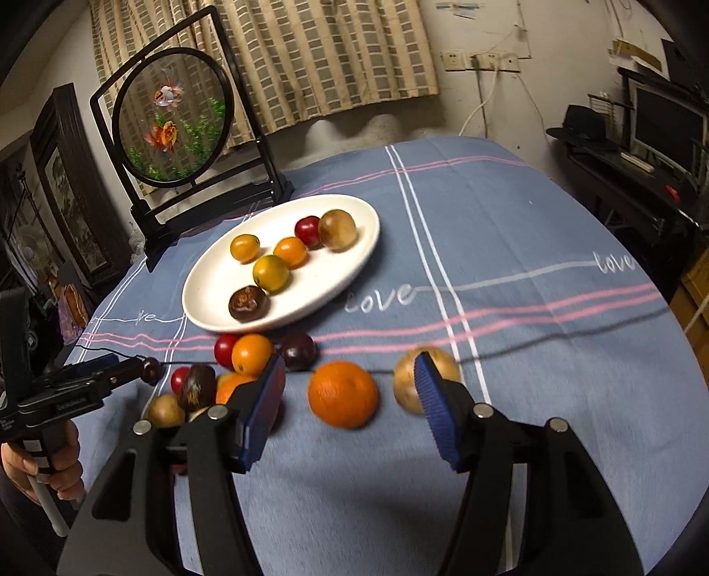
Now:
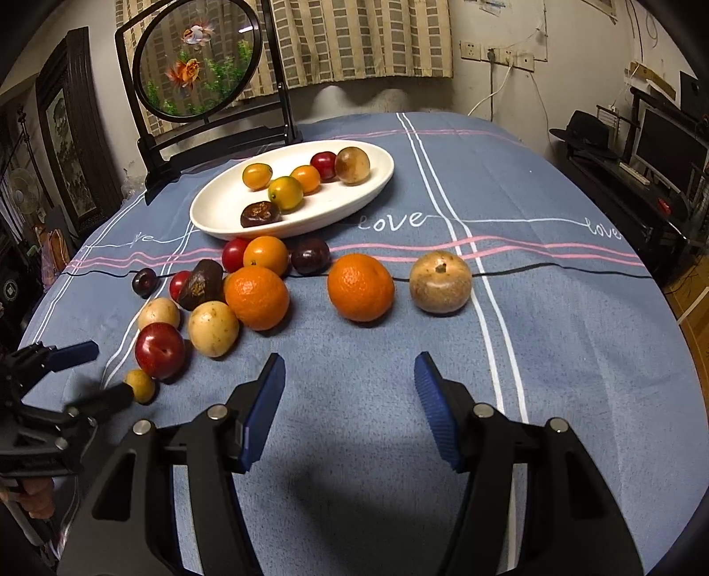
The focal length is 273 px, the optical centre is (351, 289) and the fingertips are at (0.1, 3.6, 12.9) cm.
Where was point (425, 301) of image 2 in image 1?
[408, 407]
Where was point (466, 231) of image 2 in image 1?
[458, 307]
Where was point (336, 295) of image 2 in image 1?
[318, 410]
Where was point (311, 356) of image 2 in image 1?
[302, 460]
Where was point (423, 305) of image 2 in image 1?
[407, 409]
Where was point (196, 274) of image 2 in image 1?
[191, 379]
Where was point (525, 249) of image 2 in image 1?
[524, 321]
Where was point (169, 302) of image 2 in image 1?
[172, 399]
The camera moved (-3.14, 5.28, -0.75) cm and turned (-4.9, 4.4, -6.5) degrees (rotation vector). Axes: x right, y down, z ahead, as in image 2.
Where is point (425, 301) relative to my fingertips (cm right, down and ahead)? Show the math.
Match in image 1: (408, 407)
Lens distortion: too large to triangulate
Depth by eye ~ 16.4 cm
Right of the camera ~ 4.6 cm
Down from the camera ~ 0.8 cm
Offset = (right, down, depth) - fingertips = (4.6, 0.8, 16.4) - (0.1, 3.6, 12.9) = (4.5, -2.8, 3.5) cm
Is that point where the fingertips would close? no
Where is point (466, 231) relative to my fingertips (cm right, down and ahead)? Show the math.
Match in image 1: (458, 307)
Lens distortion: too large to triangulate
Depth by eye ~ 20.8 cm
Right of the camera ~ 9.6 cm
Down from the camera ~ -4.8 cm
Offset = (right, down, depth) - fingertips = (9.6, -4.8, 20.8) - (0.1, 3.6, 12.9) = (9.5, -8.4, 7.9) cm
Is that point where the fingertips would close? no
